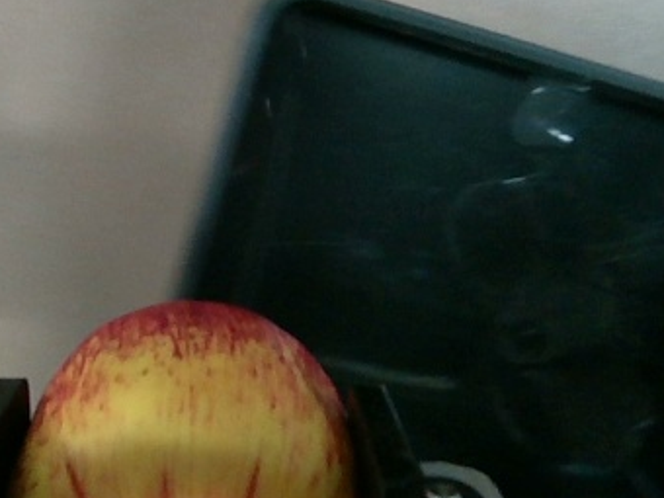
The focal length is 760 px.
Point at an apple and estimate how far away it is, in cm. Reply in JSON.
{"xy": [178, 457], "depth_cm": 12.2}
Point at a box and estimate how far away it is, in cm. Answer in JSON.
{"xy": [522, 262], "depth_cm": 31.4}
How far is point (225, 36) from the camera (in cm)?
28.6
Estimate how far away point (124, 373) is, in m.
0.14
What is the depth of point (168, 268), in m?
0.31
